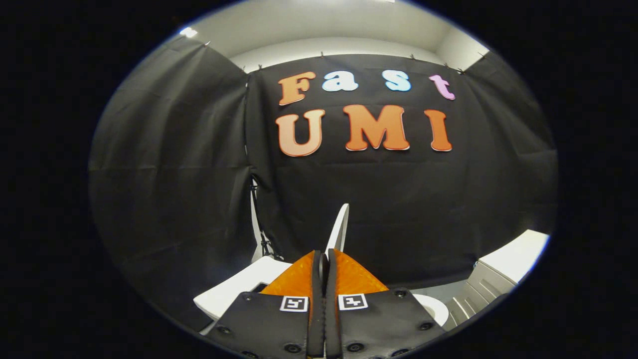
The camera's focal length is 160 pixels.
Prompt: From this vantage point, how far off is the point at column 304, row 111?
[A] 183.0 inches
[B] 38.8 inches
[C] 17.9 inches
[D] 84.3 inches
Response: [B]

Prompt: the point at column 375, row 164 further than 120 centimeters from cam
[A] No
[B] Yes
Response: [A]

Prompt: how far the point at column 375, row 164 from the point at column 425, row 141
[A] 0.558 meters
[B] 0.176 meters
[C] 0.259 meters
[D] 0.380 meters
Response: [D]

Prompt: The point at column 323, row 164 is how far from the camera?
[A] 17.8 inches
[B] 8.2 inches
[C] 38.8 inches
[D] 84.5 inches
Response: [C]

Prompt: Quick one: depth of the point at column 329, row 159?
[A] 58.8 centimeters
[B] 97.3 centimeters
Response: [B]

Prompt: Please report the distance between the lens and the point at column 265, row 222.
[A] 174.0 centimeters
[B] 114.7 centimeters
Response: [B]

